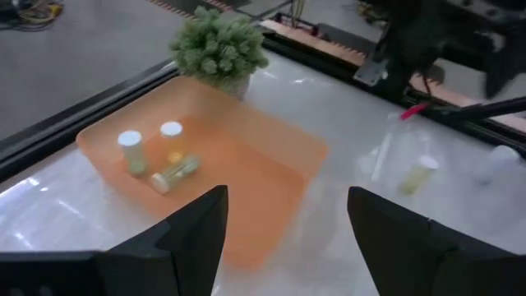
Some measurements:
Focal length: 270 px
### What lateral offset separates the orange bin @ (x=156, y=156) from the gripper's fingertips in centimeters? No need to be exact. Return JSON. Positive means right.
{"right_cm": -16}

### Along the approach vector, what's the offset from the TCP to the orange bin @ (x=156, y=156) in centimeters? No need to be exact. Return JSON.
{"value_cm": 25}

